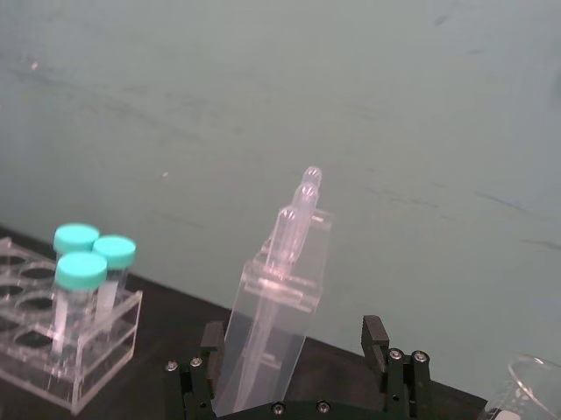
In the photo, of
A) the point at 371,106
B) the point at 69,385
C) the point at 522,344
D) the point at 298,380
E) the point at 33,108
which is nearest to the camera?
the point at 69,385

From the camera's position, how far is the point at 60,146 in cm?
76.8

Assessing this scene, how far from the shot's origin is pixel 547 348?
65.7 centimetres

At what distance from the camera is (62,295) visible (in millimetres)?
265

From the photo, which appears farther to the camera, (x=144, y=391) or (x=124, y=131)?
(x=124, y=131)

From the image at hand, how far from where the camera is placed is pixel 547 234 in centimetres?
59.4

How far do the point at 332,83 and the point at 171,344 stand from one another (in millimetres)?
482

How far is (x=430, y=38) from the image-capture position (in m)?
0.549

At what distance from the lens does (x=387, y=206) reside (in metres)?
0.641

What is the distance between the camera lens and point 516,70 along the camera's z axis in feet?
1.764

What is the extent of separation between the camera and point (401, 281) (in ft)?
2.237

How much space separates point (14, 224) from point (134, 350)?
769 millimetres

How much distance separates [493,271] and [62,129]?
92.7 cm

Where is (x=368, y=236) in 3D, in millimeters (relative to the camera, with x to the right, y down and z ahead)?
(174, 50, 669)

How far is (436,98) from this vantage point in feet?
1.872

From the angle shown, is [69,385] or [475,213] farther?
[475,213]

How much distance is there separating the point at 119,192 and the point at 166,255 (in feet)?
0.579

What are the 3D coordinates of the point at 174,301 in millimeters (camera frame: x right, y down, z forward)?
(-123, 107, 407)

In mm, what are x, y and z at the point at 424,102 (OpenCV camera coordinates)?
(244, -182, 576)

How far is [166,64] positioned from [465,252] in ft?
2.186

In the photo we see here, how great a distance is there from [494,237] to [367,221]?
223 mm

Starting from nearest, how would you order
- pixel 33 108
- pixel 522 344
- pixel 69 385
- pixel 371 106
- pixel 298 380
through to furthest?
pixel 69 385 < pixel 298 380 < pixel 371 106 < pixel 522 344 < pixel 33 108

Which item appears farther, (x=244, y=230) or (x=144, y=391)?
(x=244, y=230)
